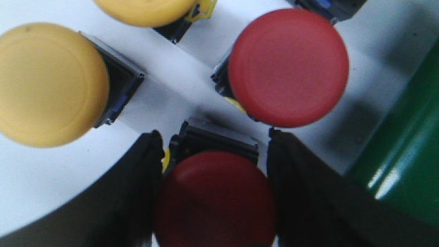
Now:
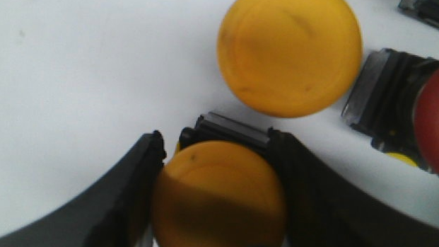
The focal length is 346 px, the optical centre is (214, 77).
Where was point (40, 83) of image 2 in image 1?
out of view
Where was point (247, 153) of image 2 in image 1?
[85, 46]
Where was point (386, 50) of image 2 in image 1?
hidden
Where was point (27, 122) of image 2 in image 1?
out of view
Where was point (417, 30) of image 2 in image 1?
hidden
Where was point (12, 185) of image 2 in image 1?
out of view
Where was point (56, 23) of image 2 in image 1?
out of view
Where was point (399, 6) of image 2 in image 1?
out of view
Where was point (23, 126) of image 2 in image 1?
out of view
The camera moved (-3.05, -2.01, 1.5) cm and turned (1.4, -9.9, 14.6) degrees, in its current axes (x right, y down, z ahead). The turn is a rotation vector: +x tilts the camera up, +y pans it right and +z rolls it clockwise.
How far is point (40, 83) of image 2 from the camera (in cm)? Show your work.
Same point in image 1: out of view, so can't triangulate
Estimated depth ~ 17.8 cm
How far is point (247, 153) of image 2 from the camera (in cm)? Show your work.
Same point in image 1: (85, 46)
Lens distortion: small
With the camera's turn undone = (85, 46) rotated by (-1.4, 9.9, -14.6) degrees = (147, 80)
Disparity in x = 147 - 247 = -100 px
Pixels from centre = 147 - 214 = -67 px
Depth = (focal length * move right - pixels from centre * move ahead) / disparity = (346 * (-3.05) - (-67) * 1.5) / (-100) = (-1055.3 - (-100.5)) / (-100) = -954.8 / (-100) = 9.5 cm
